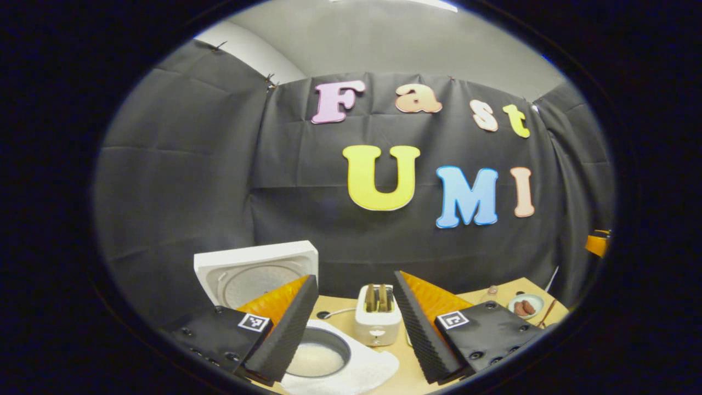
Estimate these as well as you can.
Operator: am i right that the point at (229, 200) is further from camera than the white toaster @ (377, 315)
Robot: Yes.
Operator: If I drew a straight line from the white toaster @ (377, 315) to the point at (231, 284), how long would it be in centimetres?
Robot: About 39 cm.
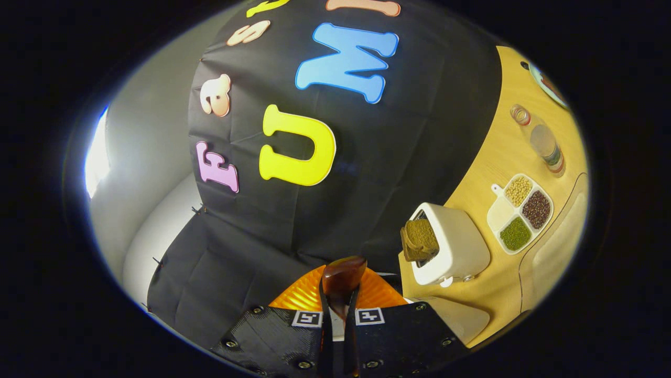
Operator: am i right that the point at (358, 149) is further from camera than the handle @ (342, 281)
Robot: Yes.
Operator: If I drew a straight line from the handle @ (342, 281) to the point at (470, 241), how long would it be in centimetres?
Robot: About 35 cm.
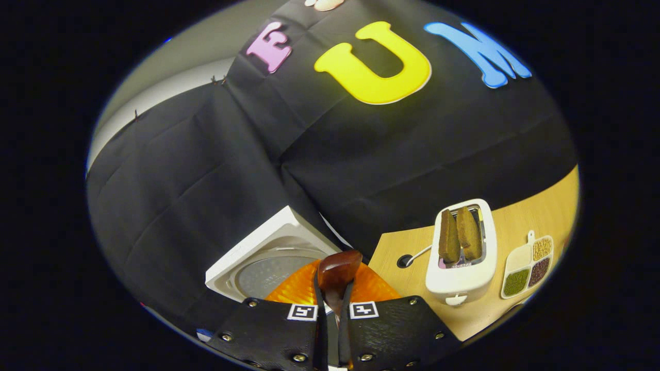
Operator: am i right that the spoon @ (336, 273) is further from camera than the lid @ (263, 259)
Robot: No.
Operator: If I drew a straight line from the lid @ (263, 259) to the spoon @ (336, 273), how long would it be in centimetres?
Robot: About 13 cm.
